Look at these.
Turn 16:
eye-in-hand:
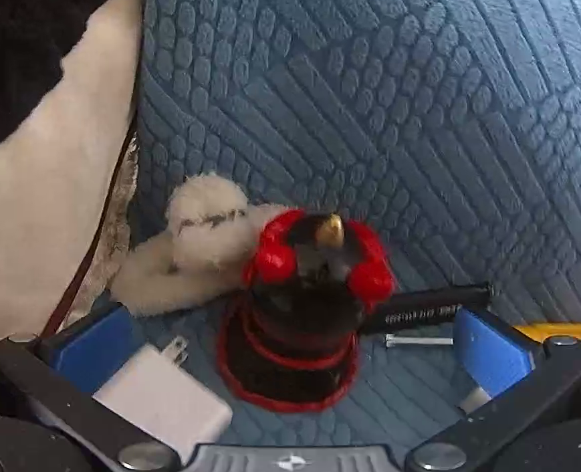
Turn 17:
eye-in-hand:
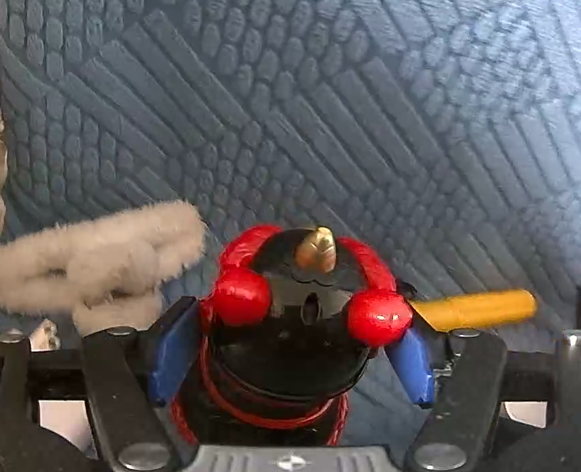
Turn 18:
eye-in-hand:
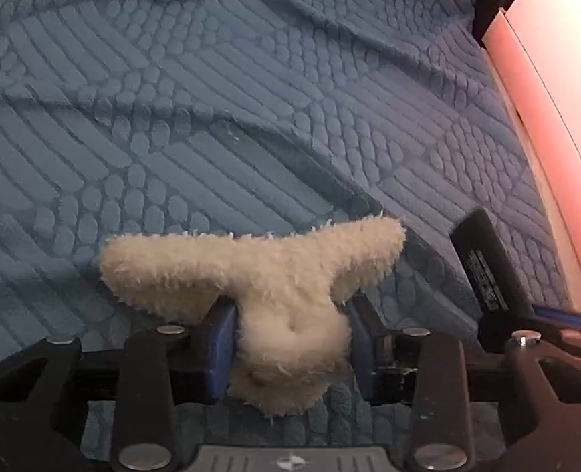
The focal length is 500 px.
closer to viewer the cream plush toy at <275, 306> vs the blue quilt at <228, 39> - The cream plush toy.
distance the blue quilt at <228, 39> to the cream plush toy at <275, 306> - 19.6 centimeters.
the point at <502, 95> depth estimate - 34.9 centimeters.
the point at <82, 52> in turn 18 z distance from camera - 23.5 centimeters.
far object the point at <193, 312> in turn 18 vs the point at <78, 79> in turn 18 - The point at <78, 79> in turn 18.
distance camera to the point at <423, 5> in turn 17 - 18.0 centimeters.
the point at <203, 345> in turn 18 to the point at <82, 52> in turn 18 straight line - 19.7 centimeters.
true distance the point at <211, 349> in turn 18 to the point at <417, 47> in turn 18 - 29.4 centimeters.
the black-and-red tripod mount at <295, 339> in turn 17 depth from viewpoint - 12.3 centimeters.
